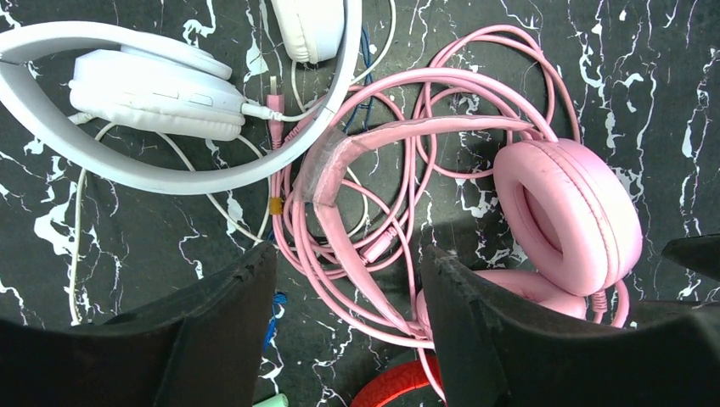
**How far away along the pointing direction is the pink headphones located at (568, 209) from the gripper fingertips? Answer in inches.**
The pink headphones located at (568, 209) is 1.7 inches ahead.

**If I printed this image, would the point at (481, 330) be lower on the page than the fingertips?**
Yes.

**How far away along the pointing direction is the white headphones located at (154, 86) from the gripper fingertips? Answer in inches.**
The white headphones located at (154, 86) is 3.0 inches ahead.

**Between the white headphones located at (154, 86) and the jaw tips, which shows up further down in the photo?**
The jaw tips are further down in the photo.

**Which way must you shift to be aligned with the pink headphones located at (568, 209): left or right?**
Confirmed: right.

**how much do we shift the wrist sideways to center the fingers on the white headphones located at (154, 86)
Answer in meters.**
Maybe 0.095 meters to the left.

